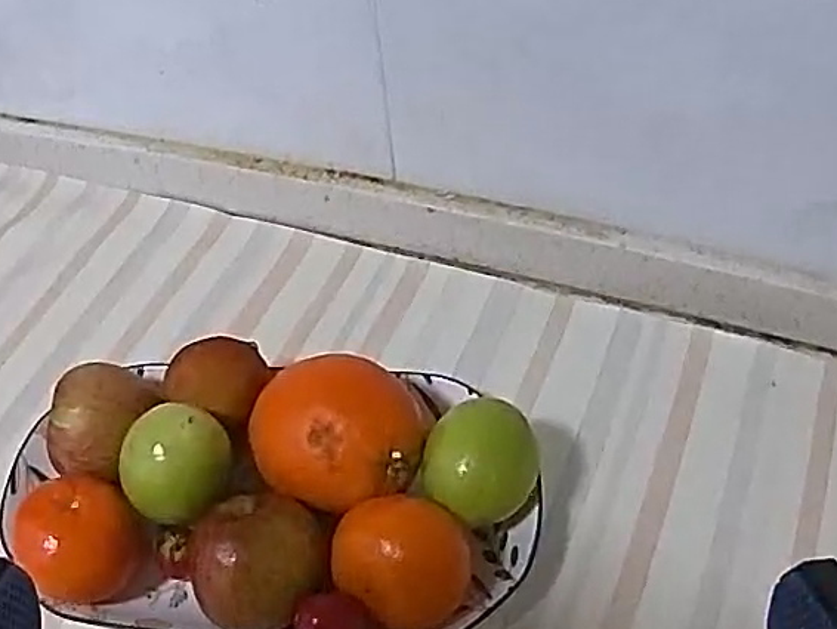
How wide is the small orange at [402, 555] from the gripper's point of view in inches? Number only.
2.5
I'd like the distance from the camera to the red fruit at [329, 622]. Give it in inches. Number only.
14.7
